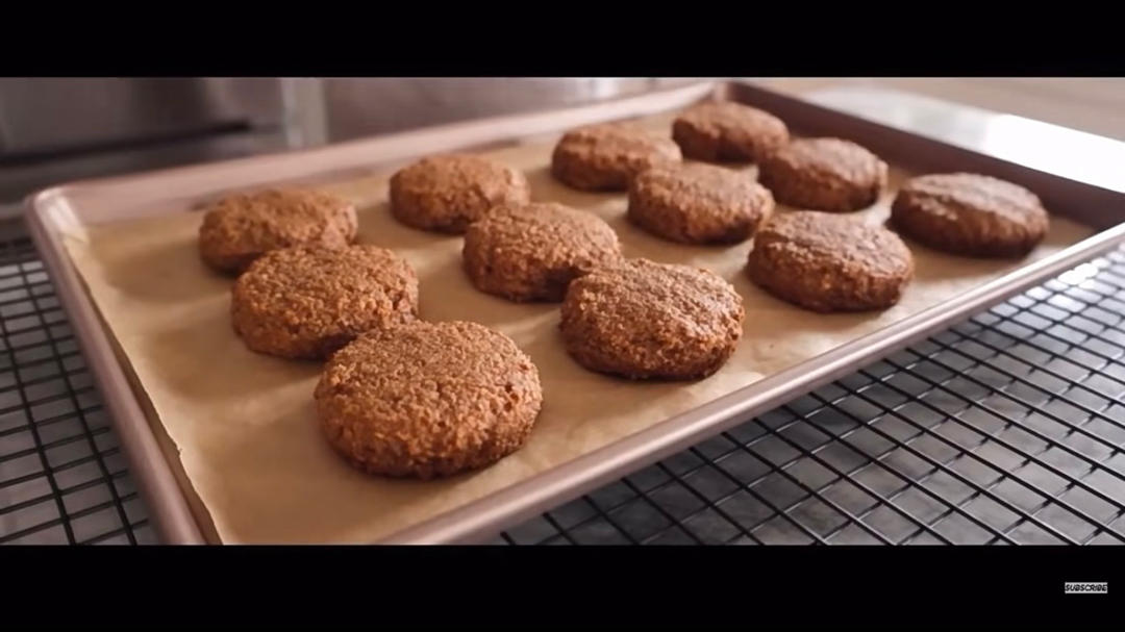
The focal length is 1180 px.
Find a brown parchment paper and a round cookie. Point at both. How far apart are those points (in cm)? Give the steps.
Brown parchment paper: pixel (270, 401), depth ≈ 38.6 cm
Round cookie: pixel (429, 399), depth ≈ 35.9 cm
Offset in the image plane ≈ 5.5 cm
Depth offset = 38.6 - 35.9 = 2.7 cm
Distance = √(offset in the image plane² + depth offset²) = √(5.5² + 2.7²) = 6.1 cm
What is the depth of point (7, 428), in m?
0.377
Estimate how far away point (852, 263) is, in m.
0.438
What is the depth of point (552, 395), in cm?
39.1
